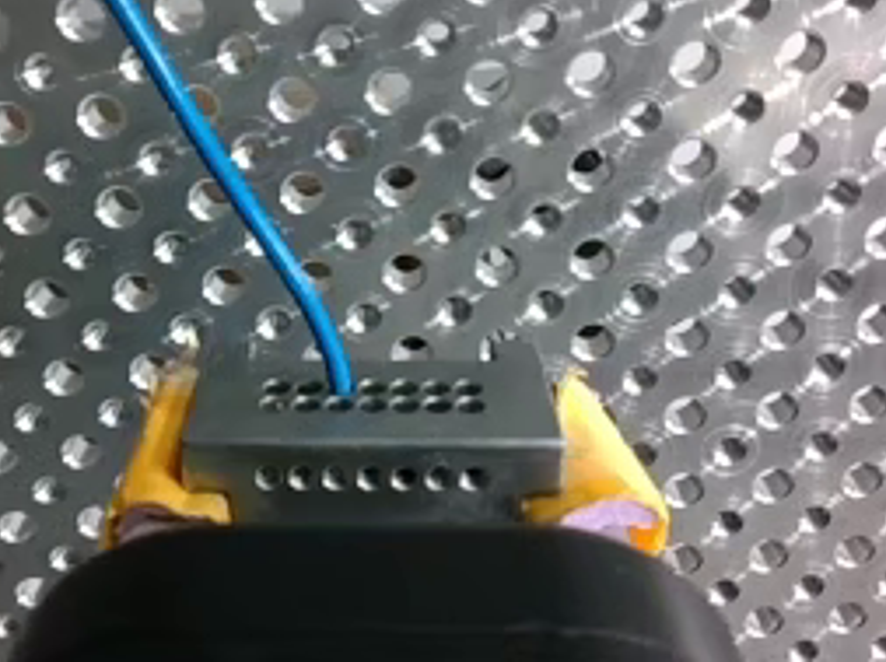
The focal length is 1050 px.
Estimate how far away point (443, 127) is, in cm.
21.7
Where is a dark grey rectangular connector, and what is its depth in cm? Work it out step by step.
Pixel: (428, 450)
Edges: (182, 443), (557, 431)
Apparent span = sqrt((557 - 182)^2 + (443 - 431)^2) = 375 px
Real span: about 4.4 cm
Distance from the camera = focal length * real span / apparent span = 1050 * 4.4 / 375 = 12.3 cm
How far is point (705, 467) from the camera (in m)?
0.245
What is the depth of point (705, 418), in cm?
24.1
